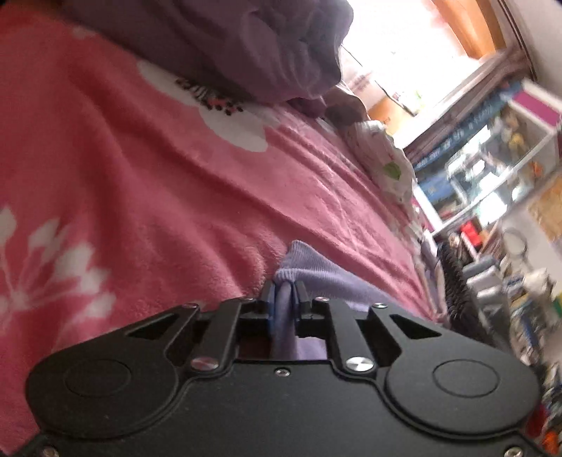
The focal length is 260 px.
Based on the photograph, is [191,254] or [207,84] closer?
[191,254]

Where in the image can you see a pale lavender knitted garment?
(309,271)

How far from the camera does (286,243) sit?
8.17 inches

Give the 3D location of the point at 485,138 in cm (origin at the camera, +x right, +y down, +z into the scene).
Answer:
(165.8, -70.9, 156.6)

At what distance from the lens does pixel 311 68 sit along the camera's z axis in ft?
1.265

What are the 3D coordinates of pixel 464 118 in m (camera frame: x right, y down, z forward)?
(1.522, -0.900, 1.668)

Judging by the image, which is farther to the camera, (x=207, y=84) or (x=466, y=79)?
(x=466, y=79)

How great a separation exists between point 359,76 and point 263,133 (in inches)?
125.80

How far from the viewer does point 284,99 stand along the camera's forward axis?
1.223ft

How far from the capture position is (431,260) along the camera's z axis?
17.71 inches

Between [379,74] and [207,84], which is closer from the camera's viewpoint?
[207,84]

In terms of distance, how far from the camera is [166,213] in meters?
0.140

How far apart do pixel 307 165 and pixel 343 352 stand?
0.323 meters

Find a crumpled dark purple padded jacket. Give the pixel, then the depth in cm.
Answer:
(225, 46), 24.6 cm

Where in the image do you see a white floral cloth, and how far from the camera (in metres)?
[383, 155], 0.587 metres

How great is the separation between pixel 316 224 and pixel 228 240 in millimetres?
117

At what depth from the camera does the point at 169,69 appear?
0.244 meters

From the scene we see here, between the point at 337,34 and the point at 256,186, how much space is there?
1.304 feet

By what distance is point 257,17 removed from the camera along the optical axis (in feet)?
0.872

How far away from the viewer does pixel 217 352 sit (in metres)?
0.068
